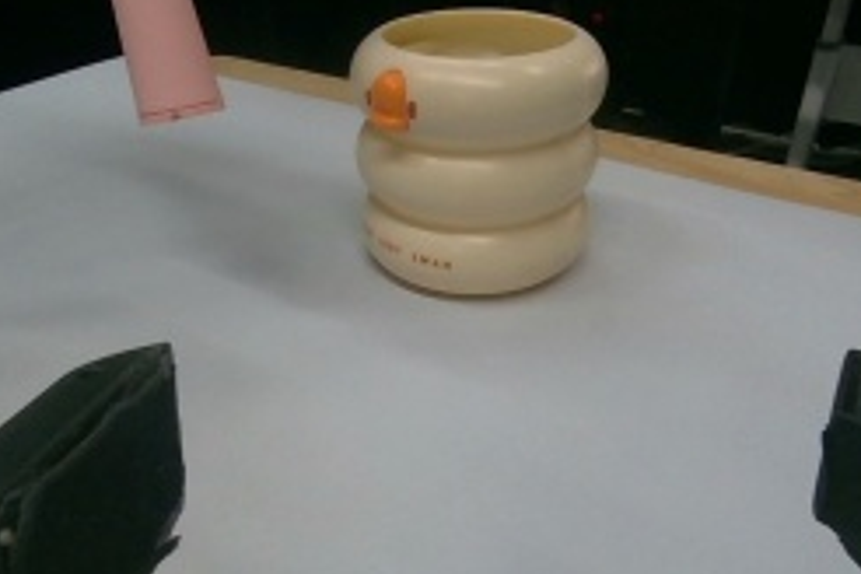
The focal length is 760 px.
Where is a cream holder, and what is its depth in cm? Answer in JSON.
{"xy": [477, 78], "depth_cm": 27.2}
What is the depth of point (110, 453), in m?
0.073
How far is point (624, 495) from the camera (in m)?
0.234
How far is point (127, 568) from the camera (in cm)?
7.6
